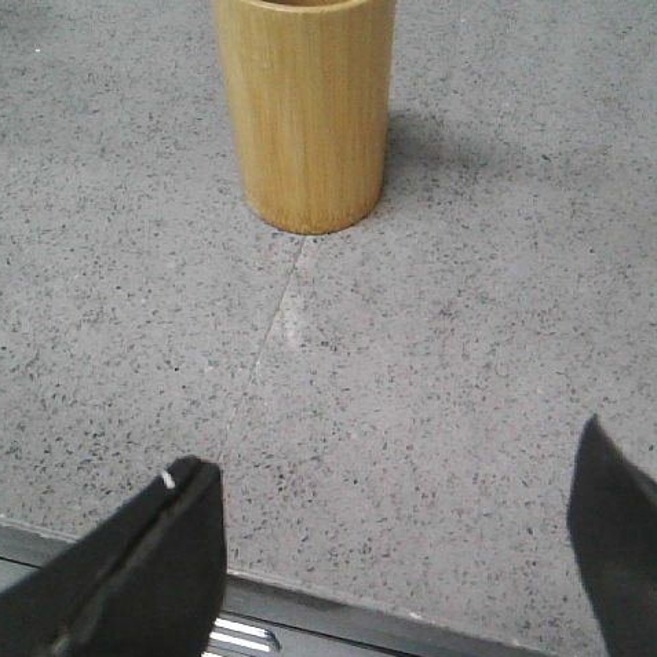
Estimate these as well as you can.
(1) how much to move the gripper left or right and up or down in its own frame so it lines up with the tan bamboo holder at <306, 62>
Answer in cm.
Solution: Left 3.5 centimeters, up 7.0 centimeters.
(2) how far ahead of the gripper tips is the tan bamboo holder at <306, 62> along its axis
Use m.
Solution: 0.204 meters.
